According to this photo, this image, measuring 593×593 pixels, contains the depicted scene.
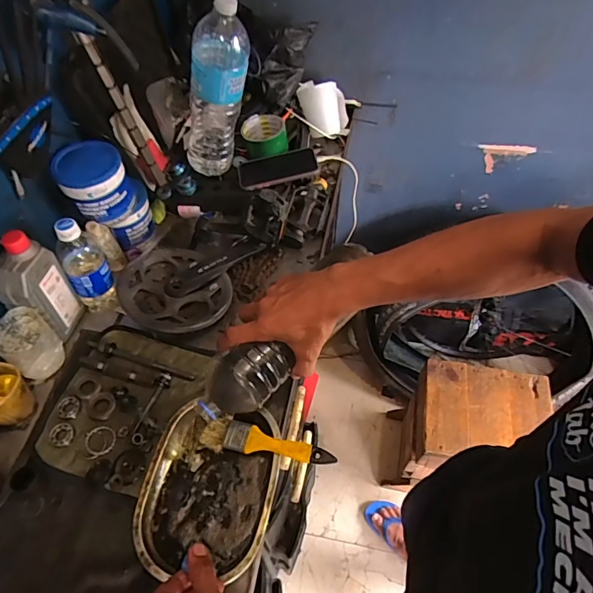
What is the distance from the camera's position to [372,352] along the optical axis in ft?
4.626

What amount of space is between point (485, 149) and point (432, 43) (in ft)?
0.923

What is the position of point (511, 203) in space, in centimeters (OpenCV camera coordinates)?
(58.0, -25.0, 119.8)

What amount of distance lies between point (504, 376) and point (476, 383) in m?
0.076

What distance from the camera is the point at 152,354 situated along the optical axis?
675 mm

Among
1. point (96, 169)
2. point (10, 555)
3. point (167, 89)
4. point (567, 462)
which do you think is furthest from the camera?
point (167, 89)

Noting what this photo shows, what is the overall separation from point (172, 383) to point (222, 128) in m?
0.519

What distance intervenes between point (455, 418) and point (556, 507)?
0.854 metres

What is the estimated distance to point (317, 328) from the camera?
49.2 cm

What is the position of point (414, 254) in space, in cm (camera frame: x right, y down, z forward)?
(12.4, -4.4, 46.6)

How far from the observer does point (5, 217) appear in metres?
0.619

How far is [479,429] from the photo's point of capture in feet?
3.463

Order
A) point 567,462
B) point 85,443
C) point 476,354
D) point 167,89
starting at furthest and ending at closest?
1. point 476,354
2. point 167,89
3. point 85,443
4. point 567,462

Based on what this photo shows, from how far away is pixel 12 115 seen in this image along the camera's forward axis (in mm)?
546

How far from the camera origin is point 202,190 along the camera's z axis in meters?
0.861

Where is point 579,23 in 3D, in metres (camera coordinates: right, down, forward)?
(0.536, -0.517, 0.850)

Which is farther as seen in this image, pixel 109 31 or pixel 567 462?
pixel 109 31

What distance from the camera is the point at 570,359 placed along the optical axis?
1.296m

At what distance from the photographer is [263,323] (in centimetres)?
50.2

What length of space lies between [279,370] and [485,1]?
871 mm

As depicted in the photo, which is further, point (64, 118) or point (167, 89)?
point (167, 89)

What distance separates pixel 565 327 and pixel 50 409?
59.06 inches
